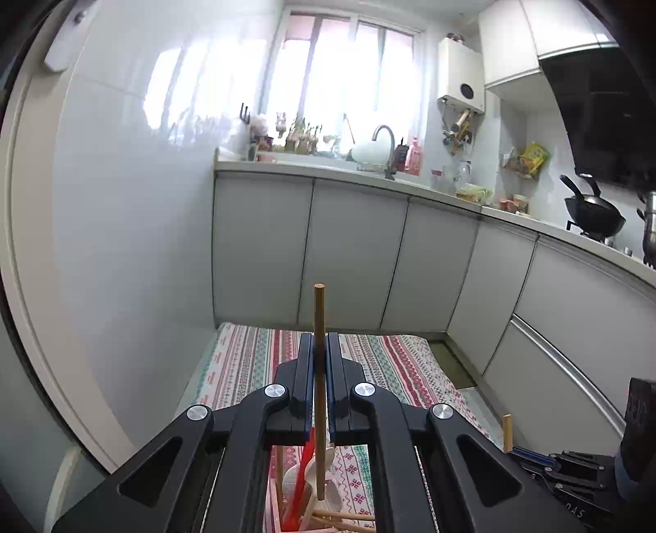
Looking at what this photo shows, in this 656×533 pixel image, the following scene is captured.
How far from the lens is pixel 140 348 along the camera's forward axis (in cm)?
48.5

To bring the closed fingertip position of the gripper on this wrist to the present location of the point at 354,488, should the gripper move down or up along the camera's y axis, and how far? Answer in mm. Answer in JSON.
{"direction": "down", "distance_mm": 294}

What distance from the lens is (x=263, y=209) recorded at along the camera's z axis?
959 millimetres

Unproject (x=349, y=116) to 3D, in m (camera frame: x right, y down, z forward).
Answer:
(0.193, -1.075, 1.437)

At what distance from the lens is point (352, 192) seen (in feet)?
3.144

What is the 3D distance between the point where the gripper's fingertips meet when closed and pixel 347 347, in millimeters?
552

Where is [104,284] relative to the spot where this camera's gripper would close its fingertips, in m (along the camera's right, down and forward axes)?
(-0.410, -0.020, 0.219)

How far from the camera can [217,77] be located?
2.085 ft

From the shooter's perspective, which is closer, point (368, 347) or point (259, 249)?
point (368, 347)

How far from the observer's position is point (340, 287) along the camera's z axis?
1.101m

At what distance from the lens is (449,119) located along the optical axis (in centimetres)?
128.1

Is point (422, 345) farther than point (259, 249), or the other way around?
point (259, 249)

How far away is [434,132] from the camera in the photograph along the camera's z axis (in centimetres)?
134.6

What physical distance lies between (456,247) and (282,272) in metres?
0.815

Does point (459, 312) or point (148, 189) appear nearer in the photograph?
point (148, 189)

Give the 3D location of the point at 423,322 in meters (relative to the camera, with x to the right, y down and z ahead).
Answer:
(0.531, 0.234, 1.211)

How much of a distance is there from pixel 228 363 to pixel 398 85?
6.398 feet

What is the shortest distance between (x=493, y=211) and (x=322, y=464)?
1.170 meters

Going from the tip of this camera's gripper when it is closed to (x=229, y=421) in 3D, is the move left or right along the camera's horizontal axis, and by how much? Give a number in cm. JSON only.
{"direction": "left", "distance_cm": 2.8}

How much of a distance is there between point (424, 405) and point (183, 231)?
820mm

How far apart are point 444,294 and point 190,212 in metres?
1.171

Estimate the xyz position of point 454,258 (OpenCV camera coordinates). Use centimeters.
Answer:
(64.1, -8.9, 108.7)

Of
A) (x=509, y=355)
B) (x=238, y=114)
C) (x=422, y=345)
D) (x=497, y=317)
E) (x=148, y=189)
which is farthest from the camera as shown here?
(x=238, y=114)

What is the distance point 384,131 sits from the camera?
1167 mm

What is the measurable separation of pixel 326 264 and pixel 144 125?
2.772ft

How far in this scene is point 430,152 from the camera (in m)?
1.400

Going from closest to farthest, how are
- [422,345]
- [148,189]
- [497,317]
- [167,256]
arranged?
[148,189], [167,256], [422,345], [497,317]
